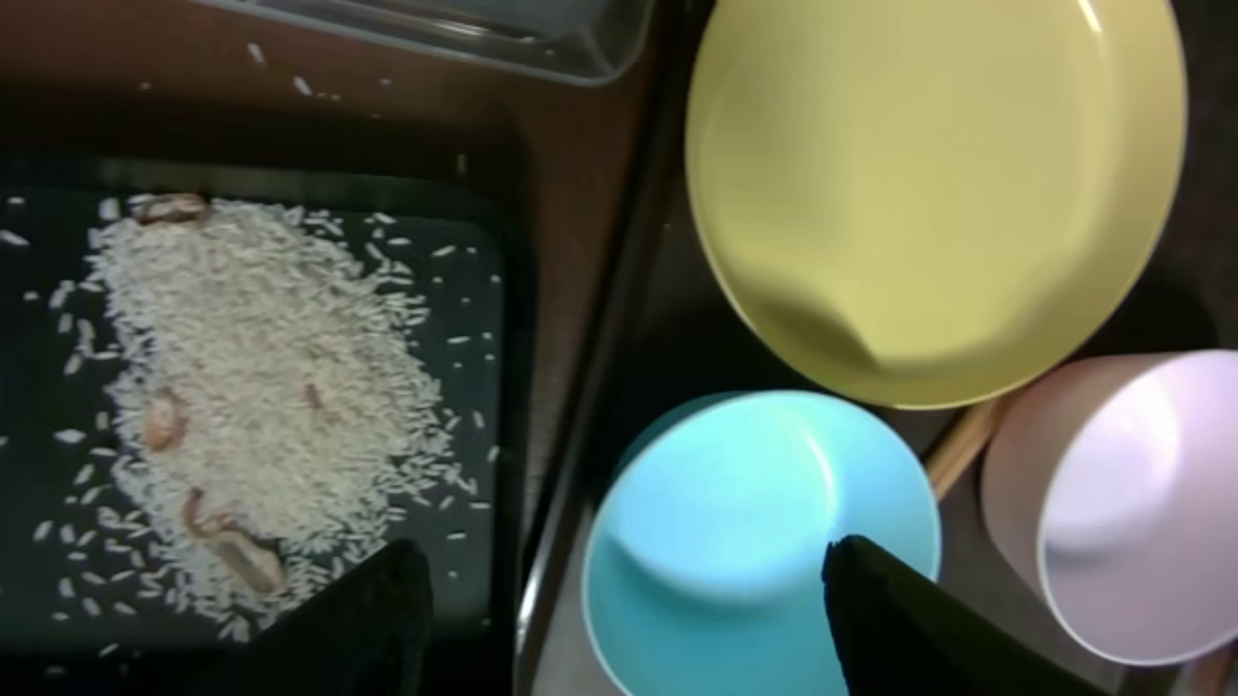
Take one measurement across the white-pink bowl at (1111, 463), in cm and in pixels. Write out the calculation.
Real size ≈ 11.0 cm
Edges: (1109, 358), (1109, 658)
Size in the image = 658 - 358 = 300 px
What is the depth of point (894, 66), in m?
0.22
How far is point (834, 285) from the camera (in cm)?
23.2
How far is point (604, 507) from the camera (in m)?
0.18
